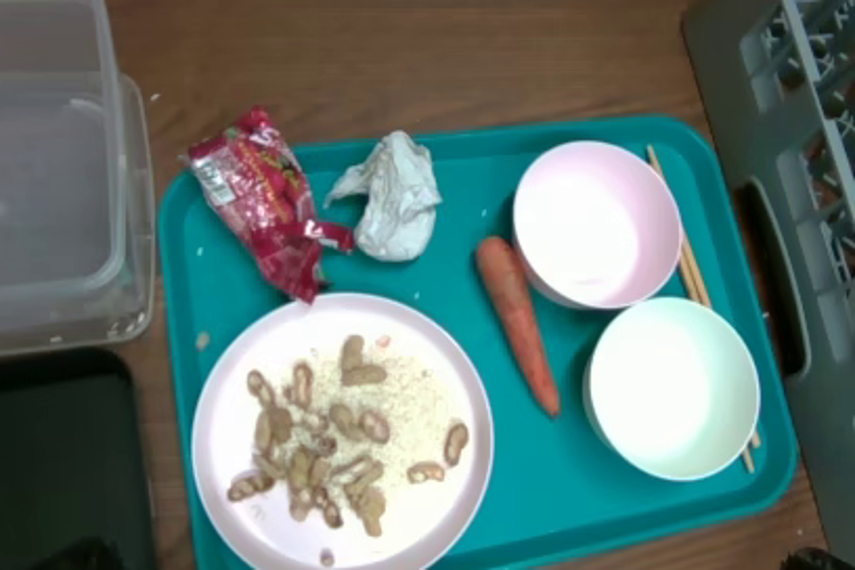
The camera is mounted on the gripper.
Can you estimate how wide the white bowl at x=669, y=380 actually is in inches? Roughly is fine.
about 5 inches
Please compute the straight-line distance between the carrot at x=497, y=258 and the red wrapper at x=239, y=162. I need it in inches. Roughly is fine.
about 7 inches
